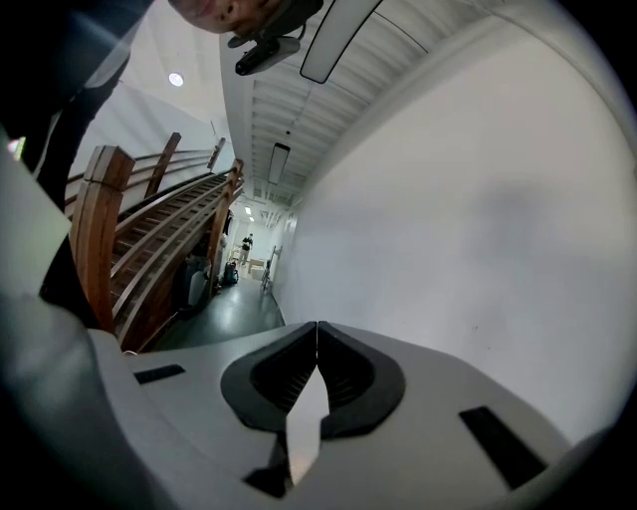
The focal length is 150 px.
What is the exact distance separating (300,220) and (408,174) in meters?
1.901

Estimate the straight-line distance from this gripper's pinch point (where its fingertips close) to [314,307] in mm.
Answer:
1159

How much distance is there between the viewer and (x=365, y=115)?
1.056 meters

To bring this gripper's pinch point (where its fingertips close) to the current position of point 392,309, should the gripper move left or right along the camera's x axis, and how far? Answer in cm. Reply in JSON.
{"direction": "right", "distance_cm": 29.5}

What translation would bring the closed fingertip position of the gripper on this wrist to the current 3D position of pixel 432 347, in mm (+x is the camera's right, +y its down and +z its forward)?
(354, 238, 240)

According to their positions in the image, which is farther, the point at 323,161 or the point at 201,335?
the point at 323,161

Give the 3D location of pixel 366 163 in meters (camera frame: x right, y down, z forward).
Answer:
(0.328, -0.600, 0.915)

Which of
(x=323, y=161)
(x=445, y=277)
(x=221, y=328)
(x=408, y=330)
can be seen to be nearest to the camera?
(x=445, y=277)

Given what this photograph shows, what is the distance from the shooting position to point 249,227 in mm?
3671

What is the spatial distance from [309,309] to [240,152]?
2365 millimetres

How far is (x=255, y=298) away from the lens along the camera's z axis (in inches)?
109.65

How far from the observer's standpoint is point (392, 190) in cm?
65.8

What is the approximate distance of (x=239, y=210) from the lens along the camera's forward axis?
139.88 inches

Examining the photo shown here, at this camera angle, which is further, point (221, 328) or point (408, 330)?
point (221, 328)

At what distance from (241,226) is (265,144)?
227.3 cm

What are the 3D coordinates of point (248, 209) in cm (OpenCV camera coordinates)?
(-181.8, -108.8, 360.5)

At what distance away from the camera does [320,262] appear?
1272mm

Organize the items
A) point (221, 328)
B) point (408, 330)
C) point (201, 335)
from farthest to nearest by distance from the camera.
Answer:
point (221, 328)
point (201, 335)
point (408, 330)

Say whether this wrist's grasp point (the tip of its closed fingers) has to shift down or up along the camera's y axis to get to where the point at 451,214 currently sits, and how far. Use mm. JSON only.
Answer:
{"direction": "up", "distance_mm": 173}

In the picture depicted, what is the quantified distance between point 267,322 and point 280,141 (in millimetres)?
2576

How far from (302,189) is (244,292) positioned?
2463mm

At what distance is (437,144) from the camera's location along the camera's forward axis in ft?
1.428

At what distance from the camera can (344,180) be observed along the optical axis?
1.185m

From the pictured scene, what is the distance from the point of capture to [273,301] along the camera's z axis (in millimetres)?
2894

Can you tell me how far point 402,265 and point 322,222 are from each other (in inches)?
39.52

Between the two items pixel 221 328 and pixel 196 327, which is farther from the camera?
pixel 221 328

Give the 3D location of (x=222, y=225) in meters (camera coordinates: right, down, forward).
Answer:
(-1.498, -0.407, 2.093)
